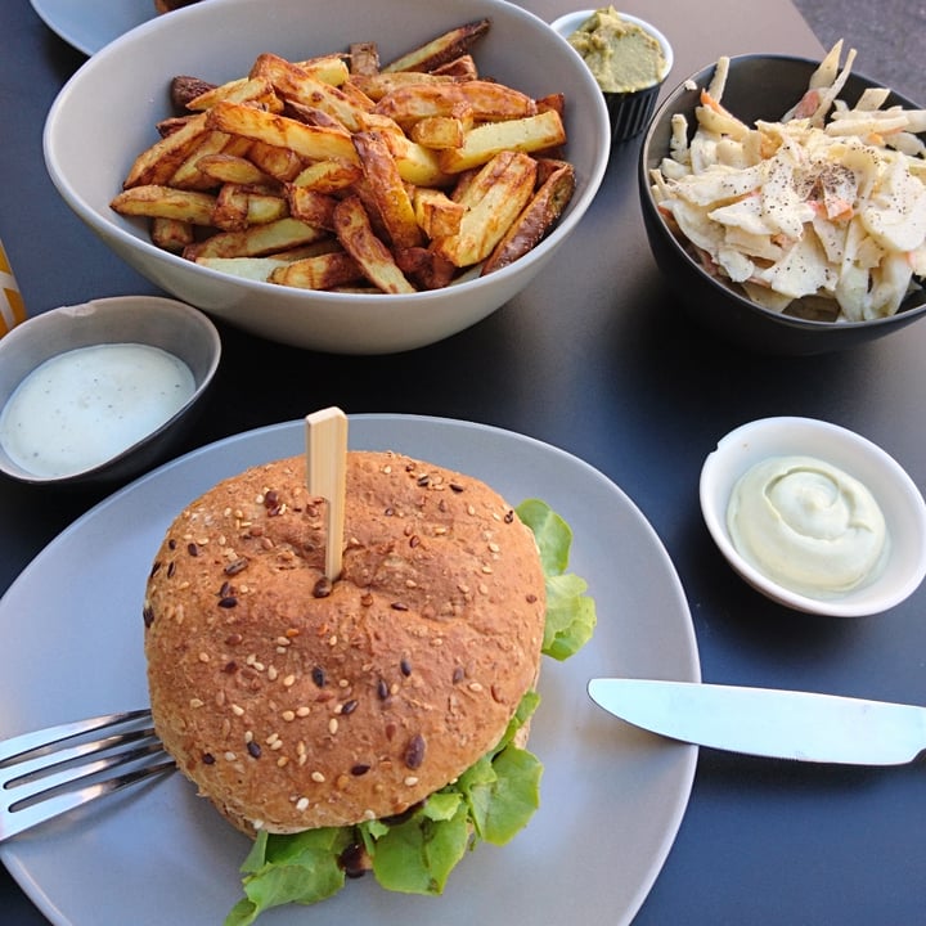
object width the mayonnaise dip located at (808, 526): 4 centimetres
the burger located at (356, 668) physical width: 12 centimetres
the small oval dish located at (630, 102) camera distance: 55 centimetres
the burger located at (356, 668) camera distance: 37 centimetres
the wooden skewer located at (328, 476) breadth: 1 centimetre
